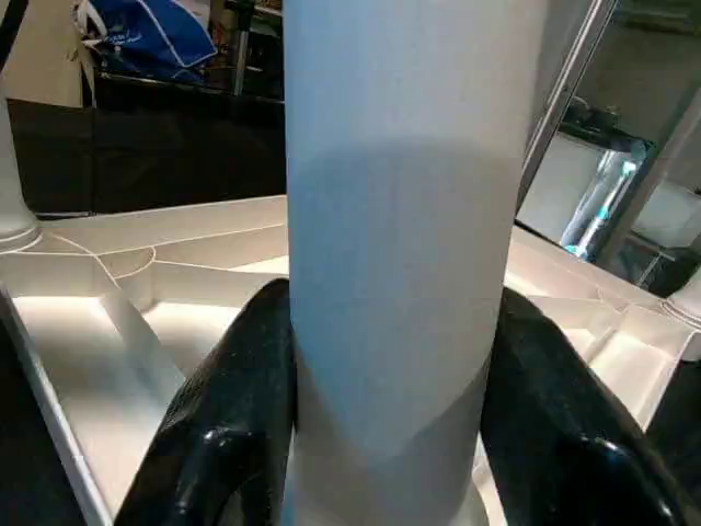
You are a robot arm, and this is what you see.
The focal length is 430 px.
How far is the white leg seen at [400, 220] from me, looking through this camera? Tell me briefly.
Estimated at 6.7 centimetres.

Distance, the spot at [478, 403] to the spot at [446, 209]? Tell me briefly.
roughly 4.2 centimetres

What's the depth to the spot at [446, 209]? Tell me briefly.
Close to 6.7 centimetres.

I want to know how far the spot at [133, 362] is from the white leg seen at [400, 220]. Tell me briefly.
Straight line: 24.2 centimetres.

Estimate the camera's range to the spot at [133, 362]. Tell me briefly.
Around 25.7 centimetres.

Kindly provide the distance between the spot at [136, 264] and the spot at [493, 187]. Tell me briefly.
Approximately 29.8 centimetres.

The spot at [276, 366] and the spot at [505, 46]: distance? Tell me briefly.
Somewhere around 6.1 centimetres.

